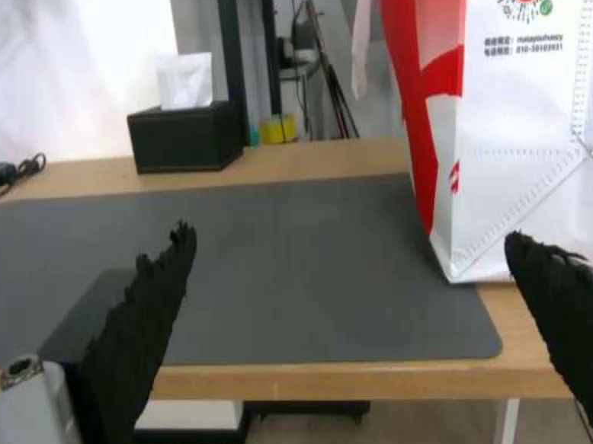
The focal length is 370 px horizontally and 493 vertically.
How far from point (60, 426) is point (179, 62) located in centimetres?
84.2

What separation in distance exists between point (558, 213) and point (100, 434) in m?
0.357

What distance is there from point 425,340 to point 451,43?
192 mm

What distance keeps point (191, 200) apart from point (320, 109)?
2.310 metres

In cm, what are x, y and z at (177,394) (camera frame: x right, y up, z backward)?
(-10.3, -11.3, -32.7)

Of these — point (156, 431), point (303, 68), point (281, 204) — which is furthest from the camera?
point (303, 68)

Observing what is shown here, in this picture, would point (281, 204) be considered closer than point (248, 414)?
Yes

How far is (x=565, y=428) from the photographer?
43.90 inches

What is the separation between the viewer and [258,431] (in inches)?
50.81

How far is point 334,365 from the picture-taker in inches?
11.81

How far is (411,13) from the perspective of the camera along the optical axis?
13.83 inches

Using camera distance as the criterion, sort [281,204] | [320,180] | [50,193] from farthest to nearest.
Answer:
1. [50,193]
2. [320,180]
3. [281,204]

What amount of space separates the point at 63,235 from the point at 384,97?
9.311 ft

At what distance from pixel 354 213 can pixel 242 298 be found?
20.6cm

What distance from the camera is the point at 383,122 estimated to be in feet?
10.281

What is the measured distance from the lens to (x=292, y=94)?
199.8 cm

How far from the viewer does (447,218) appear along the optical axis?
1.129 feet

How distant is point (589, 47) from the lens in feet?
0.924

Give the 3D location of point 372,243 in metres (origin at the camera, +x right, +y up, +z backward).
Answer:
(0.092, -0.020, -0.449)

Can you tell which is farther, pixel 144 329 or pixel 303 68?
pixel 303 68

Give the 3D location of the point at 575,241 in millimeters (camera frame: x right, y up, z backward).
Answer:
(245, -13, -312)

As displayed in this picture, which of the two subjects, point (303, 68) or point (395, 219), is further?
point (303, 68)

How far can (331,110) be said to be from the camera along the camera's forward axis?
3.026 meters
